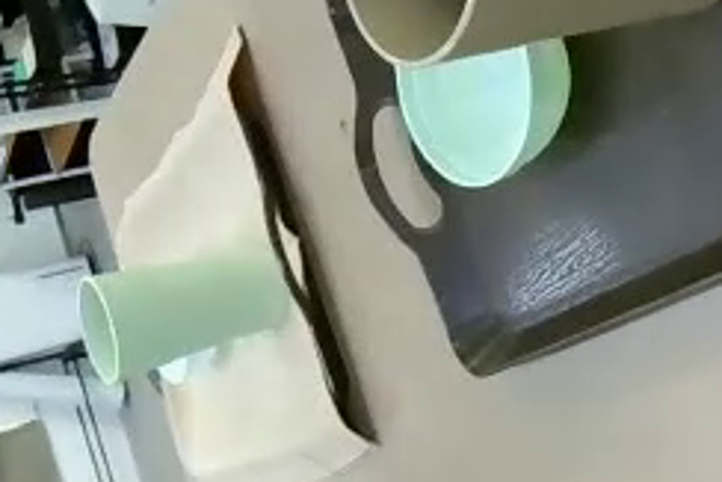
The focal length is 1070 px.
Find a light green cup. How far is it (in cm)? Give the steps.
Position in the image: (152, 314)
Edge pixels: (85, 334), (281, 278)
Size in pixels = √((281 − 85)² + (334 − 278)²) = 204 px
True size ≈ 16.3 cm
Depth = focal length × true size / size in pixels = 1070 × 16.3 / 204 = 85.5 cm
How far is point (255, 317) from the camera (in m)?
0.849
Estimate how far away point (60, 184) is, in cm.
384.5
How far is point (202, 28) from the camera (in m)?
0.920
